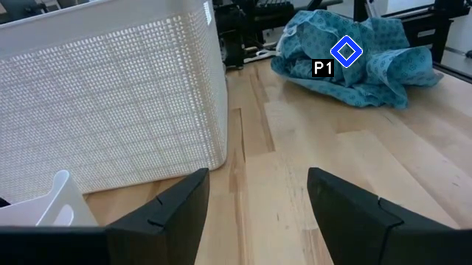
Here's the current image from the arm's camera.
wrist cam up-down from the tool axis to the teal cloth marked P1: up by 5.2 centimeters
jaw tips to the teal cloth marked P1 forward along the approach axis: 30.0 centimeters
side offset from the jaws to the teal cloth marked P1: right by 16.0 centimeters
